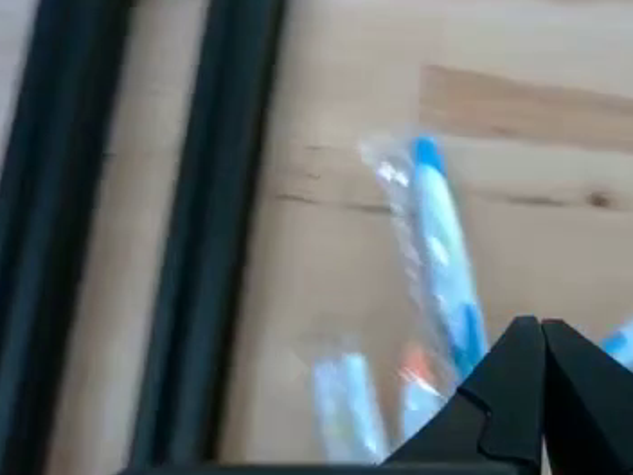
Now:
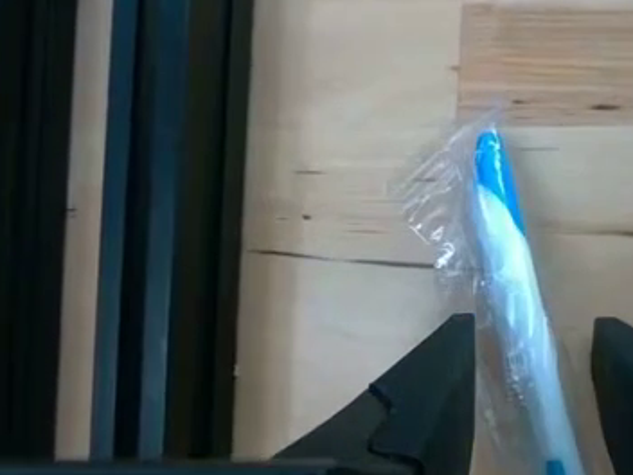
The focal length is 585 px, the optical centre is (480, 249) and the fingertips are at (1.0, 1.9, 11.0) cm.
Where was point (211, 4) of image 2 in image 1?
[265, 40]
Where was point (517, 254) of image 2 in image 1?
[449, 216]
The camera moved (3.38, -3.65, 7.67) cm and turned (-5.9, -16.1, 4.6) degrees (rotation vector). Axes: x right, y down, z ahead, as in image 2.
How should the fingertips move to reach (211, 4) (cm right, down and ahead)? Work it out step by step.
In image 1: (265, 40)
Lens distortion: small
Without the rotation = (265, 40) rotated by (5.9, 16.1, -4.6) degrees = (416, -3)
Disparity in x = 416 - 211 = 205 px
Pixels from centre = 416 - 480 = -64 px
Depth = (focal length · move right - pixels from centre · move ahead) / disparity = (585 · 3.38 - (-64) · 7.67) / 205 = (1977.3 - (-490.88)) / 205 = 2468.18 / 205 = 12.0 cm
Right of the camera = (x - centre x) · depth / focal length = (211 - 480) · 12.0 / 585 = -5.5 cm
Down from the camera = (y - centre y) · depth / focal length = (4 - 249) · 12.0 / 585 = -5.0 cm
Offset = (right, down, depth) - fingertips = (-5.5, -5.0, 12.0) - (1.0, 1.9, 11.0) = (-6.5, -6.9, 1.0) cm
Between the fingers? no
